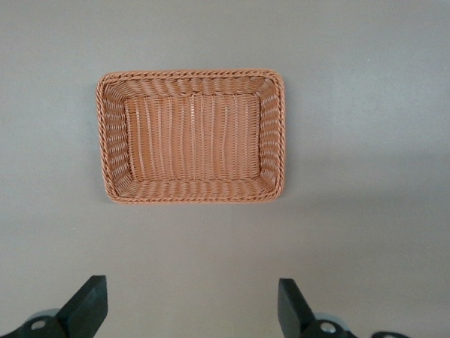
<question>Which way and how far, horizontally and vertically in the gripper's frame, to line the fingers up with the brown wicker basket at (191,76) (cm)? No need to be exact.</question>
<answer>3 centimetres left / 22 centimetres up.</answer>
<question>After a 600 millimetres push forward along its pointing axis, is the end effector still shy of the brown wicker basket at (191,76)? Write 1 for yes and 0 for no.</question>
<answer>0</answer>
